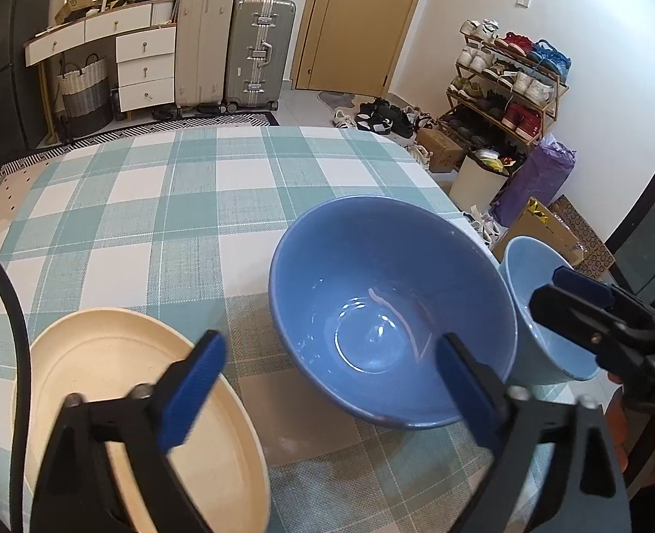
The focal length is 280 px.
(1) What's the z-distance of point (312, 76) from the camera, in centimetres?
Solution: About 237.7 centimetres from the camera.
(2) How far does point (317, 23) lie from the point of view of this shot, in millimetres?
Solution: Maybe 1882 millimetres.
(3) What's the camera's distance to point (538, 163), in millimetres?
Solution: Estimated at 1274 millimetres.
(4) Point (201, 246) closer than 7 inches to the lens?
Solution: no
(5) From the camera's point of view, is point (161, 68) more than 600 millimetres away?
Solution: yes
